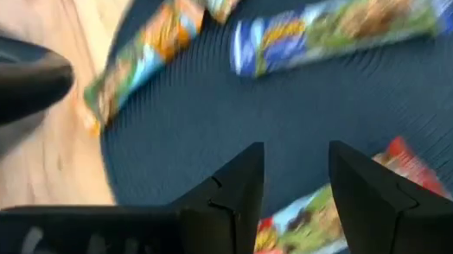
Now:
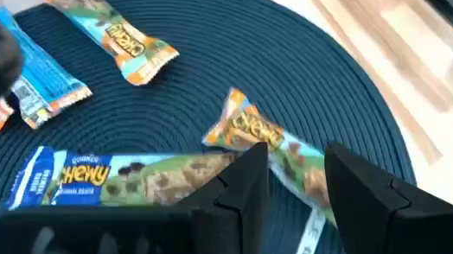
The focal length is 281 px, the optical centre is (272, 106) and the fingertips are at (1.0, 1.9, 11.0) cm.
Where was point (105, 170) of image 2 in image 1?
[299, 26]
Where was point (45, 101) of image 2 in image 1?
out of view
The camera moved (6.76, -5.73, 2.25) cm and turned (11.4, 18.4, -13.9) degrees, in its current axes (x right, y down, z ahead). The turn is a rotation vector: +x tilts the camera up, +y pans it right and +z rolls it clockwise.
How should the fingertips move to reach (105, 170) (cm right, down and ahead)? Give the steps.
In image 1: (299, 26)
Lens distortion: small
Without the rotation = (299, 26) rotated by (-11.4, -18.4, 13.9) degrees = (220, 81)
Parallax in x = 220 - 105 = 115 px
Pixels from centre = 220 - 272 = -52 px
Depth = (focal length * move right - pixels from centre * move ahead) / parallax = (281 * 6.76 - (-52) * 2.25) / 115 = (1899.56 - (-117)) / 115 = 2016.56 / 115 = 17.5 cm
Right of the camera: about -10.5 cm
Down from the camera: about 4.1 cm
Offset = (right, down, depth) - fingertips = (-10.5, 4.1, 17.5) - (1.0, 1.9, 11.0) = (-11.5, 2.2, 6.5) cm
If I closed now, would that point be between the fingertips? no
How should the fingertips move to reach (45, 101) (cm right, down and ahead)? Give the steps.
In image 1: out of view, so can't triangulate
Estimated depth: about 19.2 cm
Right of the camera: about -15.7 cm
Down from the camera: about -0.4 cm
Offset = (right, down, depth) - fingertips = (-15.7, -0.4, 19.2) - (1.0, 1.9, 11.0) = (-16.7, -2.3, 8.2) cm
If I closed now, would that point be between the fingertips? no
